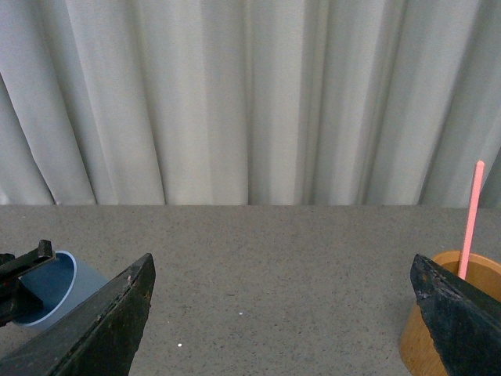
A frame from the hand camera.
### If an object sitting exactly at the photo's centre swapped places with the round wooden holder at x=477, y=276, which way would that object move, right or left?
Right

### If the pinkish-red chopstick at x=479, y=168 is the target, is a leftward correction in the camera view the wrong move?
Yes

